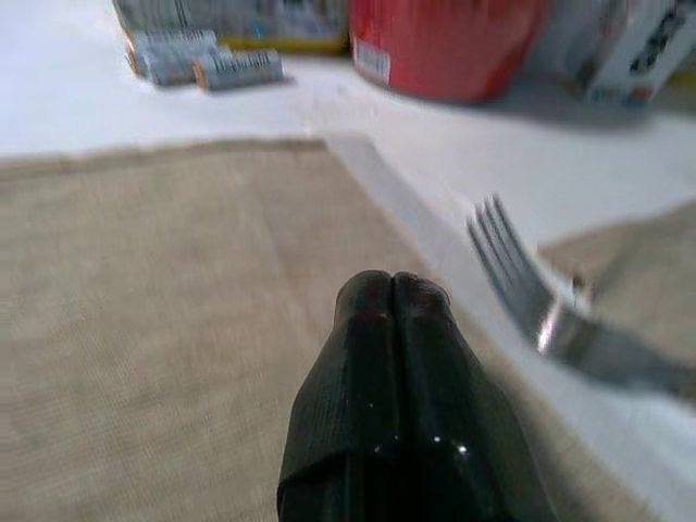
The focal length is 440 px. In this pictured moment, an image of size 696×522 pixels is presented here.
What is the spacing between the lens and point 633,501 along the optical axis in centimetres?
10.0

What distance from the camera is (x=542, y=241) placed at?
0.550 feet

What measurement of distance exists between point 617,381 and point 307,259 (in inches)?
3.88

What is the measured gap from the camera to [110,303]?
0.389ft

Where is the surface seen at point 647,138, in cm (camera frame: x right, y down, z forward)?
(17.3, -7.0, 25.2)

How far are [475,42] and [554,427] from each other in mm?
200

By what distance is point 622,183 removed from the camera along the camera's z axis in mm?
211

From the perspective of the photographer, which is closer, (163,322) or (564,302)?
(163,322)

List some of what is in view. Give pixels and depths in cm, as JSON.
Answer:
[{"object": "fork", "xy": [544, 315], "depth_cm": 13.7}]

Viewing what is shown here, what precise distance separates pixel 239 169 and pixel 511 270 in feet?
0.36

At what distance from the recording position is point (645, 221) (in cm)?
18.4

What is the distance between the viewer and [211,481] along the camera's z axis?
0.294 ft

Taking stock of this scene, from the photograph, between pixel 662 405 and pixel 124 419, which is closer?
pixel 124 419

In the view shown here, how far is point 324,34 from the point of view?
0.927 feet

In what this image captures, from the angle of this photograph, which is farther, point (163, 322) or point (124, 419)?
point (163, 322)

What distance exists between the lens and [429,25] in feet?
0.75

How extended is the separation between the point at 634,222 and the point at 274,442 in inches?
6.69

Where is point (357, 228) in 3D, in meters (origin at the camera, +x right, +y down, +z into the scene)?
(0.002, -0.011, 0.159)
